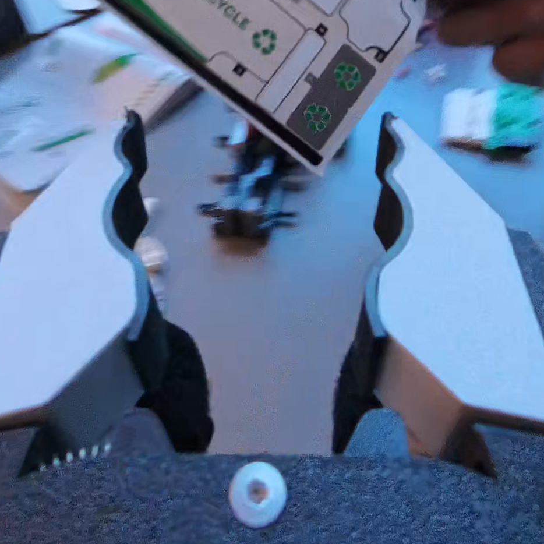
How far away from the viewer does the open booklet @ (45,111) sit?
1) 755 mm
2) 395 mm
2
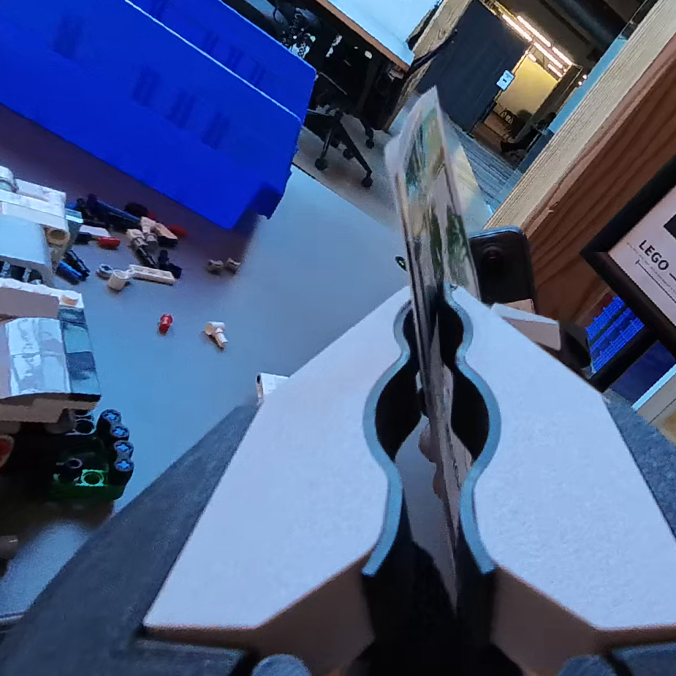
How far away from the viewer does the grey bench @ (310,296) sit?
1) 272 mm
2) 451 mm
2
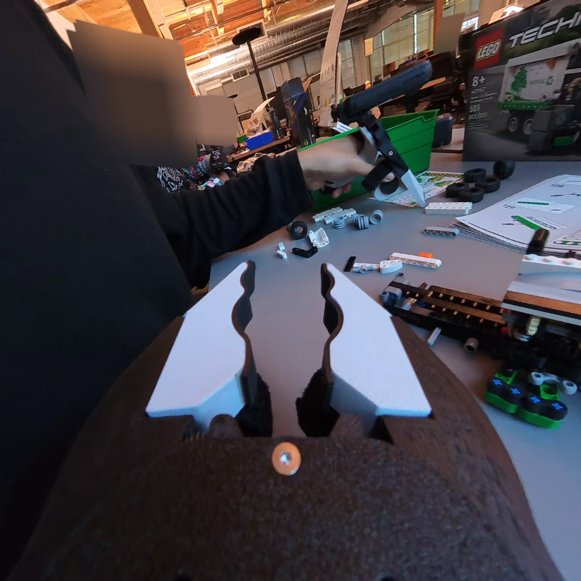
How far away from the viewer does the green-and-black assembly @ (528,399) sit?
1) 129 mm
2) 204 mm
1
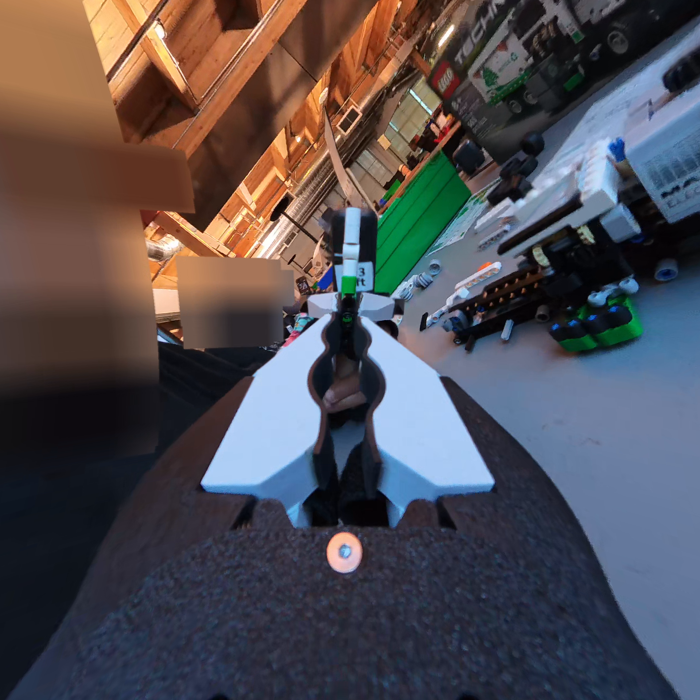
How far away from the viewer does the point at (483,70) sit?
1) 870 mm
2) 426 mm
2
